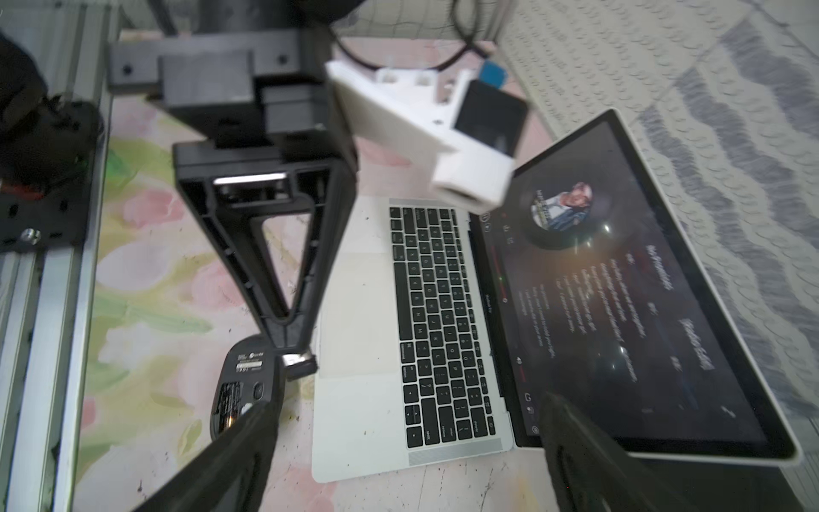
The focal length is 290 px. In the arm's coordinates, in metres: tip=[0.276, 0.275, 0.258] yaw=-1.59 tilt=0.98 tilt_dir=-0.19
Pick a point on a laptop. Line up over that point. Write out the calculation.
Laptop: pixel (559, 294)
Going straight down, the gripper lands at: (349, 415)
Gap right in the image ≈ 0.206 m
Gap up in the image ≈ 0.110 m
Image right, in the arm's axes = (cos(yaw), sin(yaw)) = (cos(-1.59), sin(-1.59)) = (-0.019, -1.000)
Image up, in the arm's axes = (-sin(yaw), cos(yaw)) = (1.000, -0.019)
Move = gap right × image right + gap up × image up = 0.206 × (-0.019, -1.000) + 0.110 × (1.000, -0.019) = (0.106, -0.208) m
New position = tip + move = (0.276, 0.275) + (0.106, -0.208) = (0.382, 0.067) m
Distance to move = √(0.106² + (-0.208)²) = 0.233 m
Lined up before moving (within 0.02 m)? 0.233 ≥ 0.02, so no
